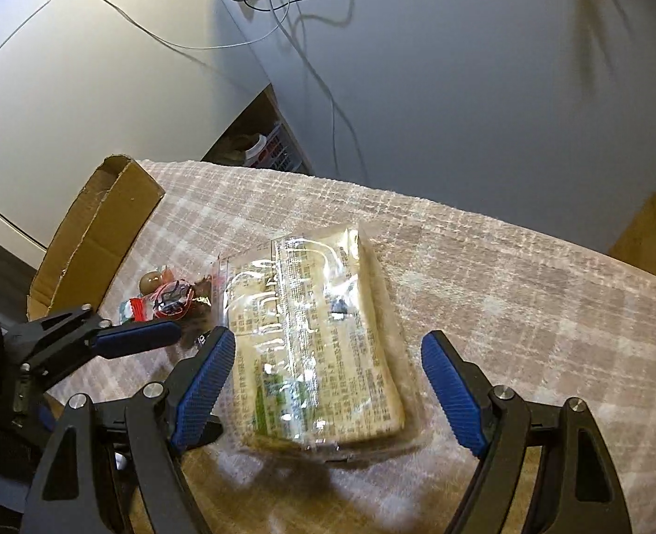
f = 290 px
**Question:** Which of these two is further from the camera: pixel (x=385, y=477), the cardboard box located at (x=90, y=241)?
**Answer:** the cardboard box located at (x=90, y=241)

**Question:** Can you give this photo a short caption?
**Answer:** Plastic-wrapped package between gripper fingers

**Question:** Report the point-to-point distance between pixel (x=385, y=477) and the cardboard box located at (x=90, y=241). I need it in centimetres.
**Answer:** It comes to 32.9cm.

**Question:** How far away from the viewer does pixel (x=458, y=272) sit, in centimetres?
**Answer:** Roughly 14.8cm from the viewpoint.

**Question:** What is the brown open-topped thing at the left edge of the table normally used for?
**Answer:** It's a cardboard box, normally used for storing or shipping things.

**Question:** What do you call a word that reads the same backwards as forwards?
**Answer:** A palindrome

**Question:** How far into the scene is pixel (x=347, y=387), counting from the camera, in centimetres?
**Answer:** It's roughly 11.4cm from the lens.

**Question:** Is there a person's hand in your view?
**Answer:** No, there's no hand in view.

